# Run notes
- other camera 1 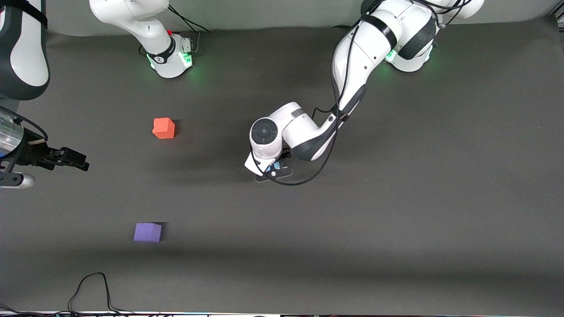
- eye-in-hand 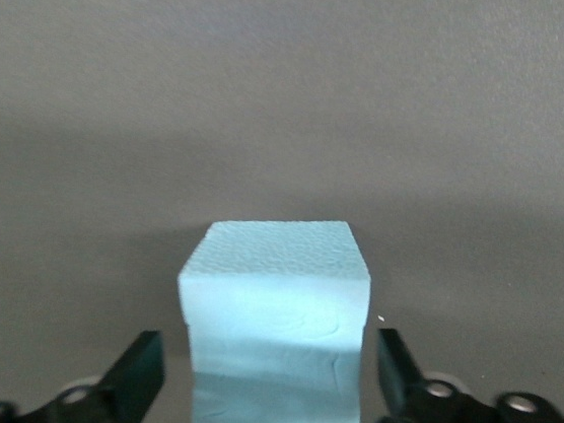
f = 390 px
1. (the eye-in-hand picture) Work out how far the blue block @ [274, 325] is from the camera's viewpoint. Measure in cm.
12.6
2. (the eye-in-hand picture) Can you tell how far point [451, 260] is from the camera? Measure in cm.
17.6
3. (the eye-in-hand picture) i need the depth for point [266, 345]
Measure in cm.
12.8
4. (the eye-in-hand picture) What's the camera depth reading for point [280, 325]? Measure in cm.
12.6
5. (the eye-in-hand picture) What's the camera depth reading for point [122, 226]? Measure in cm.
17.8
